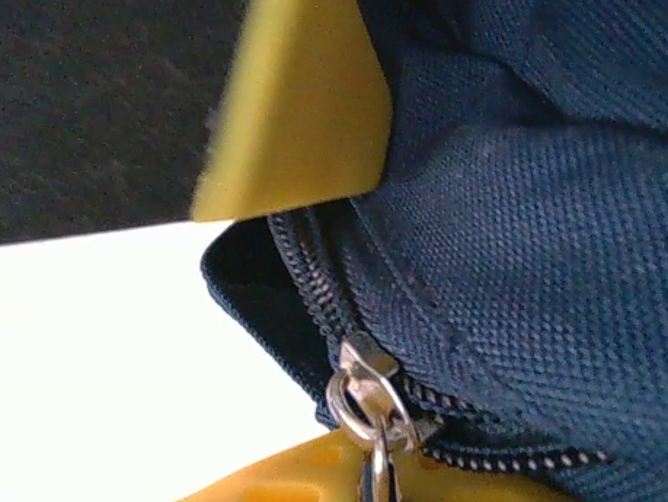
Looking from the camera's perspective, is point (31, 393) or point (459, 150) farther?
point (31, 393)

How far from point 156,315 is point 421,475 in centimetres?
11.7

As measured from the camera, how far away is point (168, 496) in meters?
0.150

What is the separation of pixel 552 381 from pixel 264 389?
0.098 metres

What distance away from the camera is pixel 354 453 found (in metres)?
0.081

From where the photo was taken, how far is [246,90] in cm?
5.6

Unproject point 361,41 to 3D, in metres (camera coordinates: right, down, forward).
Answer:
(0.003, -0.025, 0.068)

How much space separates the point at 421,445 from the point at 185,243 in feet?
0.387

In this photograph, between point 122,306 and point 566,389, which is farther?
point 122,306

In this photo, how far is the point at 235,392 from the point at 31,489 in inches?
3.70

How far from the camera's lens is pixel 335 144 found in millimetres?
69

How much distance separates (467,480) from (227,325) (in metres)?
0.092

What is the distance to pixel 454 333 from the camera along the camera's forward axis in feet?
0.203

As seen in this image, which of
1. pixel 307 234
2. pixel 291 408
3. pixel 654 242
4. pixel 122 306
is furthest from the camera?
pixel 122 306

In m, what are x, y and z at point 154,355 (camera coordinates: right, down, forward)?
(-0.051, 0.030, 0.167)

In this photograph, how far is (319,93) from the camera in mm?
63

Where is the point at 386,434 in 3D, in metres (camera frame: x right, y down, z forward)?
(0.006, 0.023, 0.070)

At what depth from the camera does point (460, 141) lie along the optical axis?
0.068 m

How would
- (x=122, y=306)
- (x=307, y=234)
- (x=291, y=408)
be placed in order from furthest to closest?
(x=122, y=306) > (x=291, y=408) > (x=307, y=234)

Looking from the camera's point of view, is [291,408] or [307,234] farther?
[291,408]

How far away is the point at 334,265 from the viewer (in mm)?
79

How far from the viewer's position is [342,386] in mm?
75
